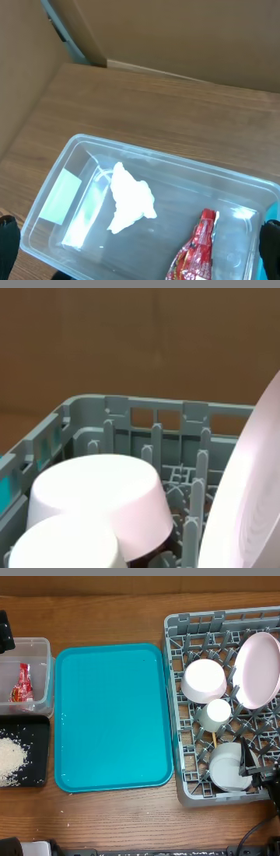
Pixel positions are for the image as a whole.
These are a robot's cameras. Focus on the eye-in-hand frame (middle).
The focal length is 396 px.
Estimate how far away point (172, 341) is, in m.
0.578
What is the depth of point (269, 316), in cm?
53.9
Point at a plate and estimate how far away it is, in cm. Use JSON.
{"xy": [268, 479], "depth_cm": 32.3}
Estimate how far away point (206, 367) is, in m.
0.585
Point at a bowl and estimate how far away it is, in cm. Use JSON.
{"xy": [104, 505], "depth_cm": 27.9}
